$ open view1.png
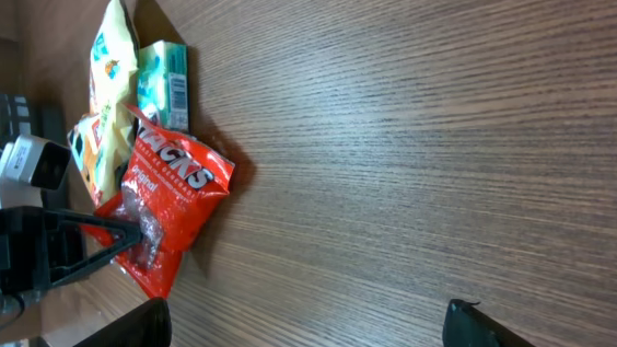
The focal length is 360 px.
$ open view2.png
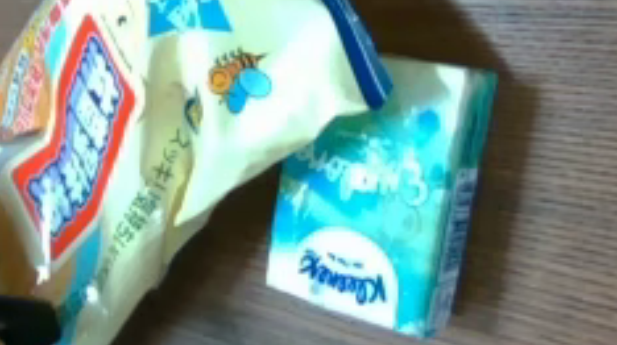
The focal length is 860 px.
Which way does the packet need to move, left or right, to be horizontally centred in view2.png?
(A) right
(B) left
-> (A)
